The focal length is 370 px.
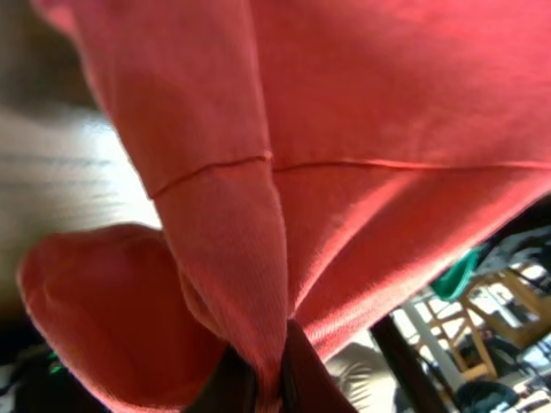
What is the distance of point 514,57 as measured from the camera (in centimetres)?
23.1

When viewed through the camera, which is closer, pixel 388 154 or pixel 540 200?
pixel 388 154

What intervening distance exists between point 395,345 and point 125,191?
0.839ft

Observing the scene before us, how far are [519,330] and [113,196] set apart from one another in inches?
97.29

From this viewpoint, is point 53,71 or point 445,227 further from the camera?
point 445,227

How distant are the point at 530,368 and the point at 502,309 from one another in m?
0.590

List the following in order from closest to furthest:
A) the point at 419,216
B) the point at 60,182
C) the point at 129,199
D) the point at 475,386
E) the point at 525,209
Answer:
the point at 60,182 → the point at 129,199 → the point at 419,216 → the point at 525,209 → the point at 475,386

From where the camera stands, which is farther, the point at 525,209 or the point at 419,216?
the point at 525,209

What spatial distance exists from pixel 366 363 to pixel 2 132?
134.5 cm

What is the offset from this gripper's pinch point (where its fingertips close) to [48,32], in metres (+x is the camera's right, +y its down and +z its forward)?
(-0.085, -0.101, 0.046)

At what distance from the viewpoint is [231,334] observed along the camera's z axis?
83 millimetres

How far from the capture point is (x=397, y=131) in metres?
0.222

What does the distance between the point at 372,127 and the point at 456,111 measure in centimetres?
5.9

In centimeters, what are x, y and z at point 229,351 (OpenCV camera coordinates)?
(-0.9, 2.9, 7.4)

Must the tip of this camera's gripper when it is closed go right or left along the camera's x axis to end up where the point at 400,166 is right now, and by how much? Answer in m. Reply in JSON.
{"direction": "right", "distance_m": 0.079}

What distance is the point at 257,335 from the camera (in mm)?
83

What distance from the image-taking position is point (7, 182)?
6.96 inches

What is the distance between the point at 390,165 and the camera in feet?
0.743

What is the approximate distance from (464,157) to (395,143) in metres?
0.057

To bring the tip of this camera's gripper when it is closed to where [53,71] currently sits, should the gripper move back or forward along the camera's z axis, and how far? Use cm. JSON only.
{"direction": "forward", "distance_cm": 5.6}

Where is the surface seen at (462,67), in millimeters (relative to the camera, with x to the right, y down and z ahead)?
(110, -82, 220)

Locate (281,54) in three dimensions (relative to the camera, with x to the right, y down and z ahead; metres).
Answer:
(0.003, -0.073, 0.178)

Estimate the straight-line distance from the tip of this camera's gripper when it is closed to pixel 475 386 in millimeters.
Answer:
1950

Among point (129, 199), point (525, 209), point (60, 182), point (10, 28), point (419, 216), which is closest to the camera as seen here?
point (10, 28)

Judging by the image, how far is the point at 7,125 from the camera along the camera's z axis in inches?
6.25

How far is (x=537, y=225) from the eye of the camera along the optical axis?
1.280 feet

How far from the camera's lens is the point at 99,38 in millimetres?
141
